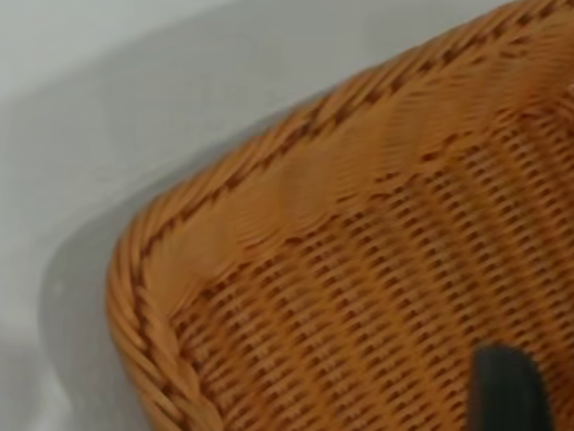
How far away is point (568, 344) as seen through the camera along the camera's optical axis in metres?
0.444

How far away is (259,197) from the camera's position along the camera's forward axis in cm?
34.3

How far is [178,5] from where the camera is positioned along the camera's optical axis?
415mm

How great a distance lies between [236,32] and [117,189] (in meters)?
0.089

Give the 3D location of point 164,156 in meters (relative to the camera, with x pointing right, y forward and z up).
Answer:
(-0.051, 0.402, 0.025)

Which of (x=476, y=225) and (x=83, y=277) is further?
(x=476, y=225)

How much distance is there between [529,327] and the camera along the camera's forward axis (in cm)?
43.7

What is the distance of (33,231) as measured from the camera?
37.9cm

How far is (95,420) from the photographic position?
0.376 meters

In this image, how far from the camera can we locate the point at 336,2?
0.443m

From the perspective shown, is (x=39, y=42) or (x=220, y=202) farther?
(x=39, y=42)

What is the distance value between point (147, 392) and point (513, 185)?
0.742ft

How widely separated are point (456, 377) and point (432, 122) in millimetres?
113

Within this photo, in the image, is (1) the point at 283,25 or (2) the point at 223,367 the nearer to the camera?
(2) the point at 223,367

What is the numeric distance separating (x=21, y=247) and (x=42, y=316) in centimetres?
2.8

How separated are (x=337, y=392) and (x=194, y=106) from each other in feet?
0.444

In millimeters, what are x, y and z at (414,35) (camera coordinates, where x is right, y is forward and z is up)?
(61, 456, 87)

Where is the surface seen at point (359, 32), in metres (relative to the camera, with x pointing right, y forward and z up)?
(0.034, 0.445, 0.086)

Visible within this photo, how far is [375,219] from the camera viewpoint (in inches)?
16.46

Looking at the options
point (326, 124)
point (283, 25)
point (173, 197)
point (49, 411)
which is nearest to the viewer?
point (173, 197)

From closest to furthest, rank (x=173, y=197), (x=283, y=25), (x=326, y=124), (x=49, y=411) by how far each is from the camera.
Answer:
(x=173, y=197) < (x=326, y=124) < (x=49, y=411) < (x=283, y=25)

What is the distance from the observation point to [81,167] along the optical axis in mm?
389

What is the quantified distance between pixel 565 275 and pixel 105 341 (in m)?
0.215
